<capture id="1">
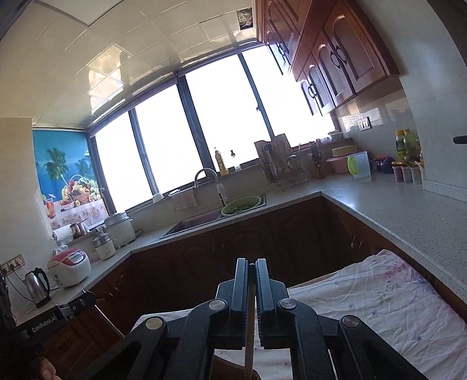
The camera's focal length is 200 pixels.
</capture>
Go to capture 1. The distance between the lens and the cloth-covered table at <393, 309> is 0.245 metres.
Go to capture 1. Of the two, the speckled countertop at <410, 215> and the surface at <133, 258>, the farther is the surface at <133, 258>.
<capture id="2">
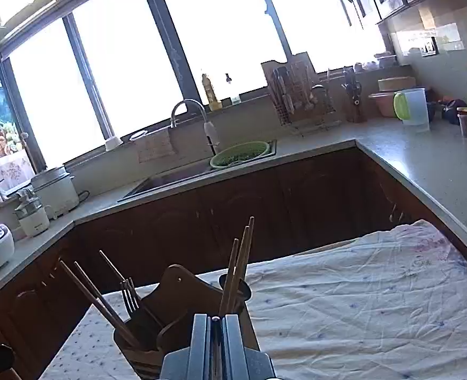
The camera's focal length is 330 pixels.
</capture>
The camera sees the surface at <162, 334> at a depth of 0.313 metres.
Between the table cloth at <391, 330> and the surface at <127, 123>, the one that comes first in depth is the table cloth at <391, 330>.
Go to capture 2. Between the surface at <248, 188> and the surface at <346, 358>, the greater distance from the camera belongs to the surface at <248, 188>.
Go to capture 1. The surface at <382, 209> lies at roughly 0.566 metres from the camera.
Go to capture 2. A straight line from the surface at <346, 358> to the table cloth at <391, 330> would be 0.075 metres long.
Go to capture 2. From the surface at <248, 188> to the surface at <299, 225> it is 0.278 metres.
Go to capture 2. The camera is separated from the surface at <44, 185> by 1.812 metres.
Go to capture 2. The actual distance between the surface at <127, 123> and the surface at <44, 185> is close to 0.725 metres.
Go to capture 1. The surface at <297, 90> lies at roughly 1.756 metres from the camera.
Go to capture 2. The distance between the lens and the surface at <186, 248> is 1.565 metres.
